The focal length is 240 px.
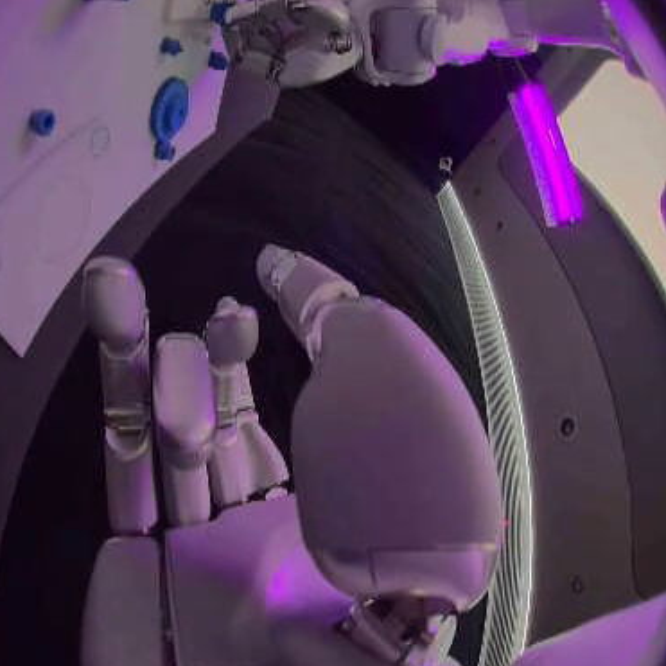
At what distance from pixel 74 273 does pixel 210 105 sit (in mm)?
283

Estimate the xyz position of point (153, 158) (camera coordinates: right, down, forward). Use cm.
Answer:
(-20.6, -17.7, 21.3)

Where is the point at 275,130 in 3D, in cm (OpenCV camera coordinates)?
(-34.3, -112.4, 142.7)

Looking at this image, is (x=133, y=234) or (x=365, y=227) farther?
(x=365, y=227)

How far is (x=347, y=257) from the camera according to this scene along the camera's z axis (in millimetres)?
1228

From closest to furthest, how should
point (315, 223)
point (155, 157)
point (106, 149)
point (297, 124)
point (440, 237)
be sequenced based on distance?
point (106, 149)
point (155, 157)
point (315, 223)
point (297, 124)
point (440, 237)

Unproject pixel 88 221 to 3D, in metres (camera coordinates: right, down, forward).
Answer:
(-0.226, -0.094, 0.145)

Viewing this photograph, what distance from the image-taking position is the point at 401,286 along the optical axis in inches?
54.44

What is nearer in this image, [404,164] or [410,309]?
[410,309]

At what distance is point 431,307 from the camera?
1.483 metres

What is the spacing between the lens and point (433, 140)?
2269mm

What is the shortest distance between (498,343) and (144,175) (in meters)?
1.857

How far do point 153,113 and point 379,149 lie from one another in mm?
2480

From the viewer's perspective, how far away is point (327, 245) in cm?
118.7

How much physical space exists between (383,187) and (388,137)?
95.8cm

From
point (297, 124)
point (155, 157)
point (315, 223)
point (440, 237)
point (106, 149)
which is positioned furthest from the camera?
point (440, 237)

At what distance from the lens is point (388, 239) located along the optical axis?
4.977ft

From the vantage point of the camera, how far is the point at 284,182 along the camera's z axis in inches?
48.18

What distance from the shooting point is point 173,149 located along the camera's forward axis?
222mm

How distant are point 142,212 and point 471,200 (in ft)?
8.516

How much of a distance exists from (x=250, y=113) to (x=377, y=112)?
2302mm

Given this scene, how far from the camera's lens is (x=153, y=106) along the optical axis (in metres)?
0.166

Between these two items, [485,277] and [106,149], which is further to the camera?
[485,277]
